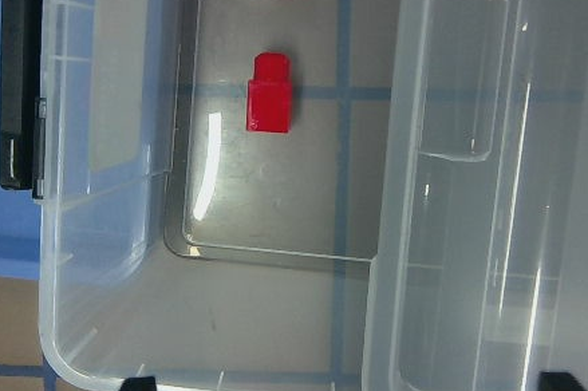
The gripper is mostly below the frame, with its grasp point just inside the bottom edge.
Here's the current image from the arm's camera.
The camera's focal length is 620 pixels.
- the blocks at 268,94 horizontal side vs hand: left
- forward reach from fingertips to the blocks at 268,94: 29.2 cm
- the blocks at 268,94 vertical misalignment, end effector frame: 7.5 cm up
